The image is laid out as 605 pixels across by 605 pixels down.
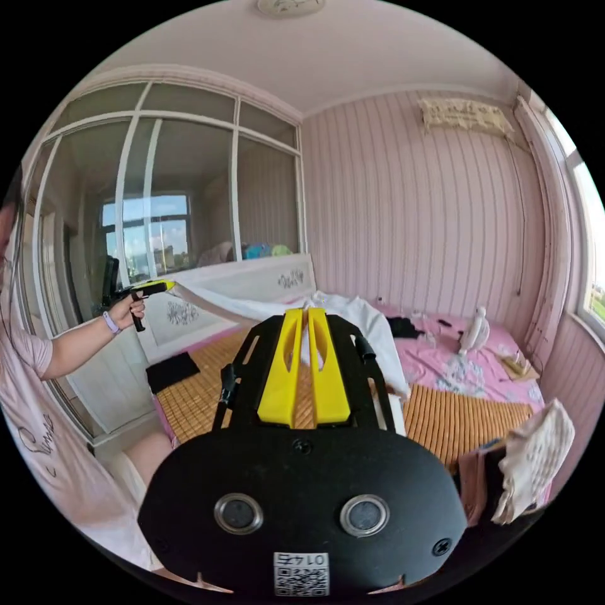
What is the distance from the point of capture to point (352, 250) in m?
2.05

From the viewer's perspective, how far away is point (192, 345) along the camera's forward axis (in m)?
1.22

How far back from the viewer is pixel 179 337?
1144 millimetres

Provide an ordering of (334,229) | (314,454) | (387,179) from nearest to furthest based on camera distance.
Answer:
1. (314,454)
2. (387,179)
3. (334,229)

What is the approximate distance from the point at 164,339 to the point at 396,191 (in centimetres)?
259.6

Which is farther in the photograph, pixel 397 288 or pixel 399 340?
pixel 397 288

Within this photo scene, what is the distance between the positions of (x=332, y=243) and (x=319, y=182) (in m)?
0.88

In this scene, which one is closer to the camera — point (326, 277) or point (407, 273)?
point (407, 273)

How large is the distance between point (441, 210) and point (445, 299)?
0.95 meters

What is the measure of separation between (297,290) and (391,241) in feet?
4.17

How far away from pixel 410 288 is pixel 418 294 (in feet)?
0.39

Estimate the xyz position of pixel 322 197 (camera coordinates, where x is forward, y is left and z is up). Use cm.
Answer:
(205.2, -28.0, 147.4)

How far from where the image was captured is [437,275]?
5.062ft

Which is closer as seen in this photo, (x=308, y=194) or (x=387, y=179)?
(x=387, y=179)

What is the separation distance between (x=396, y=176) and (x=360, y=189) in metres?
0.46

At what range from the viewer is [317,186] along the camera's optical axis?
6.717ft

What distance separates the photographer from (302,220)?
87.75 inches

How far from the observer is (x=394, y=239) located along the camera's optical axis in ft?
5.65

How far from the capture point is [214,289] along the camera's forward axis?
1346 mm

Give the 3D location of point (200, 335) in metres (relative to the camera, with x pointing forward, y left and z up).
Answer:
(1.275, 0.820, -0.211)

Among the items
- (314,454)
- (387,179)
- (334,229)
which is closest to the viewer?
(314,454)

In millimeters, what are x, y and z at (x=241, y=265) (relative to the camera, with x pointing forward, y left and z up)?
(1556, 560, 406)

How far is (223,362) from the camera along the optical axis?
3.559 ft
